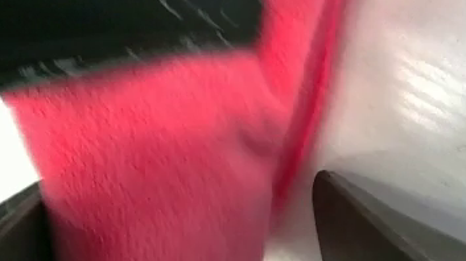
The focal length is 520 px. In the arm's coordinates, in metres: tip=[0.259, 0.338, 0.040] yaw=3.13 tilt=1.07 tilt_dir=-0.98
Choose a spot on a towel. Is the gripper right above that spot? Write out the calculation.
Towel: pixel (168, 160)
Going straight down, the gripper lands at: (259, 171)
Gap right in the image ≈ 0.022 m (measured in the arm's xy plane; from this camera angle, the point appears left of the landing spot)
Gap up in the image ≈ 0.011 m
Image right, in the arm's axes = (cos(yaw), sin(yaw)) = (cos(3.13), sin(3.13)) = (-1.000, 0.012)
Image up, in the arm's axes = (-sin(yaw), cos(yaw)) = (-0.012, -1.000)
Move = gap right × image right + gap up × image up = 0.022 × (-1.000, 0.012) + 0.011 × (-0.012, -1.000) = (-0.022, -0.011) m
New position = tip + move = (0.259, 0.338) + (-0.022, -0.011) = (0.237, 0.327) m
Length of the move = √((-0.022)² + (-0.011)²) = 0.025 m
Lined up (within 0.02 m)? 0.025 ≥ 0.02, so no
